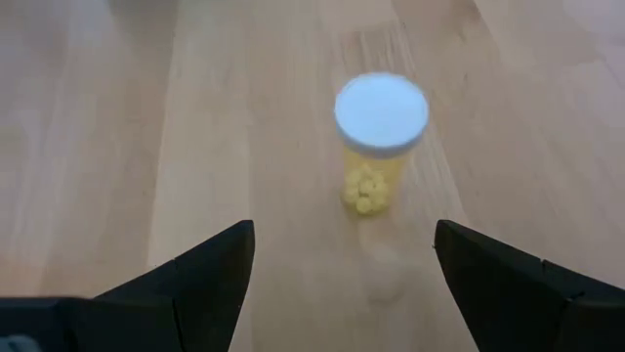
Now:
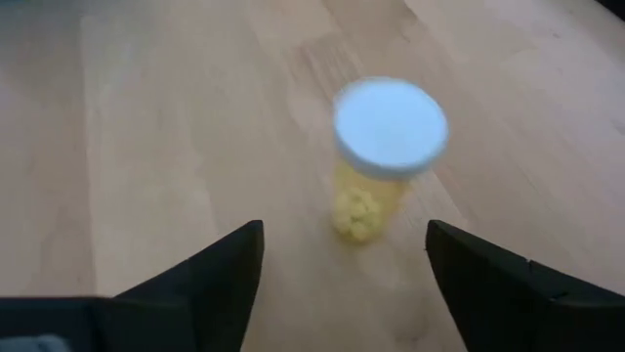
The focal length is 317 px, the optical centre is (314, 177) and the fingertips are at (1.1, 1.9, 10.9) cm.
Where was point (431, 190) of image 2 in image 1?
[441, 179]
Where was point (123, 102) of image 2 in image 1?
[200, 63]
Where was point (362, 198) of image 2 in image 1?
[372, 177]
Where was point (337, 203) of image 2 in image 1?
[348, 178]
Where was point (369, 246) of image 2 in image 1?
[372, 219]
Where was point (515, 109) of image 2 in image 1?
[554, 118]
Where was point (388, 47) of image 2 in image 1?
[442, 43]
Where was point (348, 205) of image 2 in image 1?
[358, 181]
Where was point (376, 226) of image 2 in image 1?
[380, 202]
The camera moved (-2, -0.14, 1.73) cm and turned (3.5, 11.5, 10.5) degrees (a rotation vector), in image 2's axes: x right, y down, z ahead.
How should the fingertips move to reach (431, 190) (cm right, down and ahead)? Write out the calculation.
Same point in image 1: (441, 179)
Lens distortion: small
Corrected for the turn = (441, 179) rotated by (-3.5, -11.5, -10.5) degrees = (372, 181)
Shift in x = 372 - 431 = -59 px
Pixels from centre = 372 - 314 = 58 px
Depth = (focal length · move right - pixels from centre · move ahead) / shift = (317 · (-2) - 58 · 1.73) / (-59) = (-634 - 100.34) / (-59) = -734.34 / (-59) = 12.4 cm
Right of the camera = (x - centre x) · depth / focal length = (431 - 314) · 12.4 / 317 = 4.6 cm
Down from the camera = (y - centre y) · depth / focal length = (190 - 177) · 12.4 / 317 = 0.5 cm
Offset = (right, down, depth) - fingertips = (4.6, 0.5, 12.4) - (1.1, 1.9, 10.9) = (3.5, -1.4, 1.5) cm
Between the fingers? no
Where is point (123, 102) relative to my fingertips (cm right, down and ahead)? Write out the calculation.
Same point in image 1: (200, 63)
Lens distortion: small
Corrected for the turn = (200, 63) rotated by (-3.5, -11.5, -10.5) degrees = (105, 104)
Shift in x = 105 - 123 = -18 px
Pixels from centre = 105 - 314 = -209 px
Depth = (focal length · move right - pixels from centre · move ahead) / shift = (317 · (-2) - (-209) · 1.73) / (-18) = (-634 - (-361.57)) / (-18) = -272.43 / (-18) = 15.1 cm
Right of the camera = (x - centre x) · depth / focal length = (123 - 314) · 15.1 / 317 = -9.1 cm
Down from the camera = (y - centre y) · depth / focal length = (102 - 177) · 15.1 / 317 = -3.6 cm
Offset = (right, down, depth) - fingertips = (-9.1, -3.6, 15.1) - (1.1, 1.9, 10.9) = (-10.2, -5.5, 4.2) cm
Between the fingers? no
